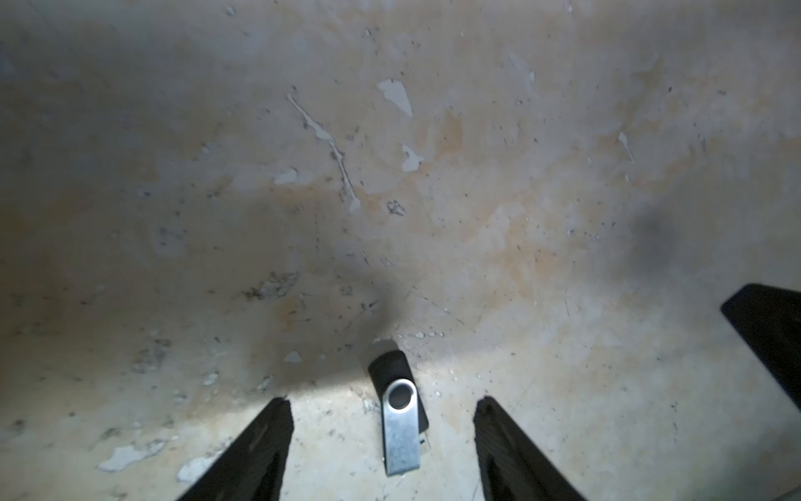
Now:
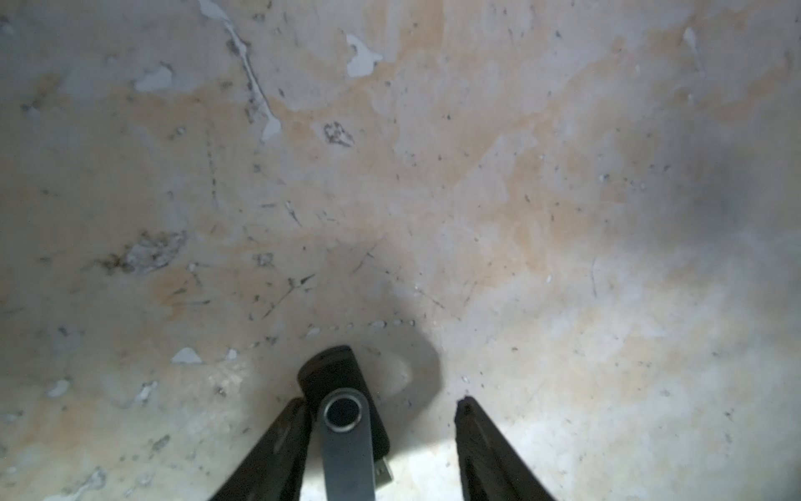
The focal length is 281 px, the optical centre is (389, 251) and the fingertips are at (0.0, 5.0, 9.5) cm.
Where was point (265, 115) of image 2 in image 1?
[351, 197]
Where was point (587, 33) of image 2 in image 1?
[554, 138]
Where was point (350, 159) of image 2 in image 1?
[403, 223]
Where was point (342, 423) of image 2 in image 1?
[399, 404]
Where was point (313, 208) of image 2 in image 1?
[378, 256]
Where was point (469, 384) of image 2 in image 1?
[482, 380]
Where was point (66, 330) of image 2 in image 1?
[219, 339]
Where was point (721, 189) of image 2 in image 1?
[653, 239]
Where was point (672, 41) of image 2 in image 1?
[611, 141]
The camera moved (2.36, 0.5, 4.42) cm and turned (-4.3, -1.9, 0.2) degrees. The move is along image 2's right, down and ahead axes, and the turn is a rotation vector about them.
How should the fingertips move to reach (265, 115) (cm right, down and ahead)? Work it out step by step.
In image 1: (351, 197)
Lens distortion: small
With the camera's turn undone = (351, 197) rotated by (4.3, 1.9, -0.2) degrees = (360, 175)
Shift in x = 360 − 265 = 95 px
Pixels from centre = 360 − 389 = -29 px
Depth = (focal length × move right − pixels from centre × move ahead) / shift = (281 × 2.36 − (-29) × 4.42) / 95 = (663.16 − (-128.18)) / 95 = 791.34 / 95 = 8.3 cm
Right of the camera ≈ -3.7 cm
Down from the camera ≈ -3.8 cm
Offset = (right, down, depth) − fingertips = (-3.7, -3.8, 8.3) − (0.0, 5.0, 9.5) = (-3.7, -8.8, -1.2) cm
Between the fingers? no
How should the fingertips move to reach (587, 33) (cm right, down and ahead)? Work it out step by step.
In image 1: (554, 138)
Lens distortion: small
With the camera's turn undone = (554, 138) rotated by (4.3, 1.9, -0.2) degrees = (572, 109)
Shift in y = 109 − 33 = 76 px
Pixels from centre = 109 − 251 = -142 px
Depth = (focal length × move down − pixels from centre × move ahead) / shift = (281 × 0.5 − (-142) × 4.42) / 76 = (140.5 − (-627.64)) / 76 = 768.14 / 76 = 10.1 cm
Right of the camera ≈ 7.1 cm
Down from the camera ≈ -7.4 cm
Offset = (right, down, depth) − fingertips = (7.1, -7.4, 10.1) − (0.0, 5.0, 9.5) = (7.1, -12.4, 0.6) cm
Between the fingers? no
